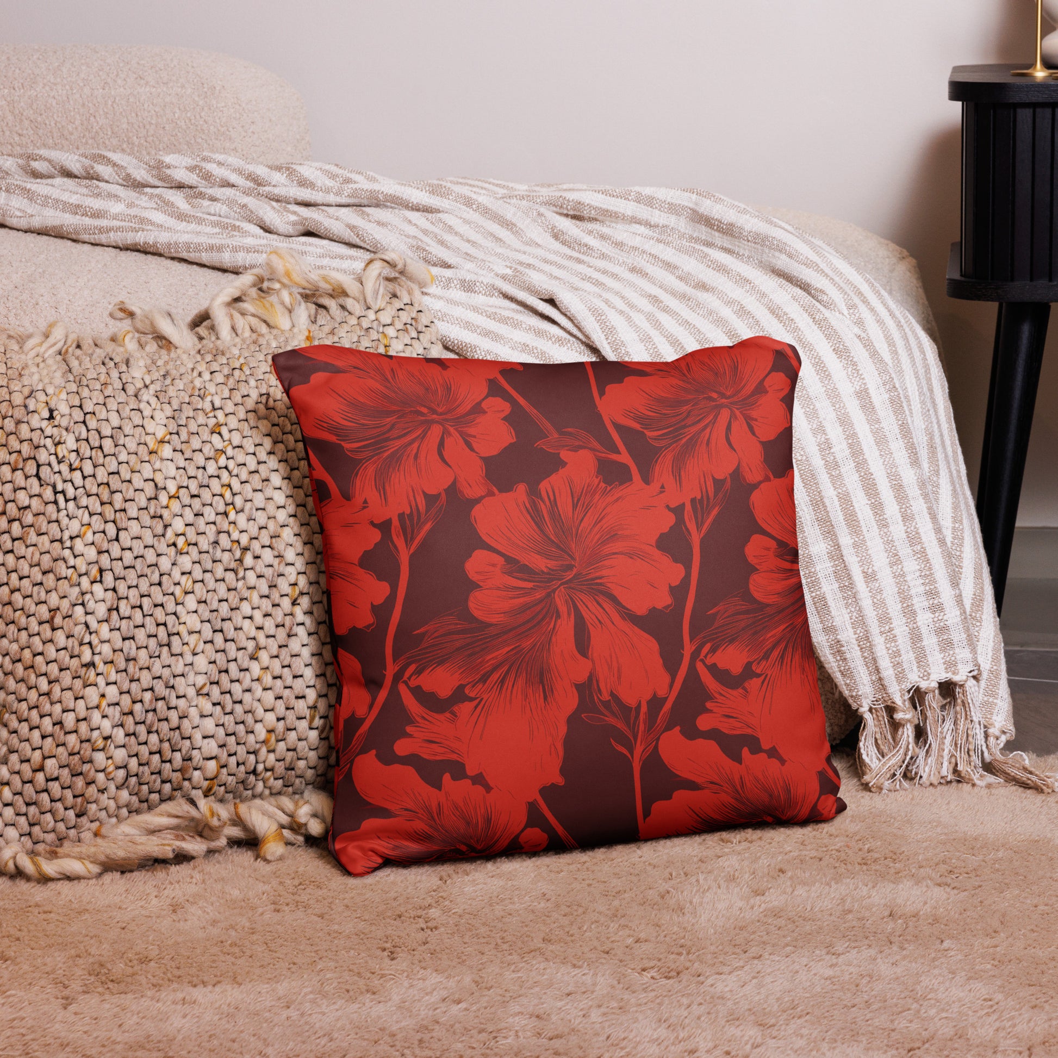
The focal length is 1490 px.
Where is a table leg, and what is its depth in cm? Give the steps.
Location: (1009, 429)
Opposite edges: (997, 608), (1022, 302)
Span in the image = √((1022 - 997)² + (608 - 302)²) = 307 px
Actual span ≈ 34.4 cm
Depth = focal length · actual span / span in the image = 1490 · 34.4 / 307 = 167.0 cm
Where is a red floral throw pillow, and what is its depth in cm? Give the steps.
Location: (562, 601)
Opposite edges: (337, 347), (752, 821)
Span in the image = √((752 - 337)² + (821 - 347)²) = 630 px
Actual span ≈ 50.1 cm
Depth = focal length · actual span / span in the image = 1490 · 50.1 / 630 = 118.5 cm
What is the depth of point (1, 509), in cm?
120.5
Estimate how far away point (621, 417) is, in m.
1.22
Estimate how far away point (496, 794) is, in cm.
116.9
